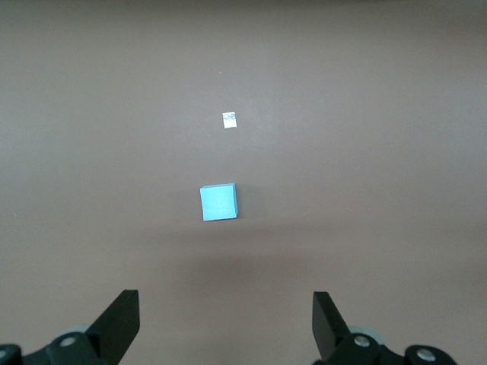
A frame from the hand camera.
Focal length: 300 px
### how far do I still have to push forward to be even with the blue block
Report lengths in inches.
About 15.1 in

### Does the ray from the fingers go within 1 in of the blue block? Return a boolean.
False

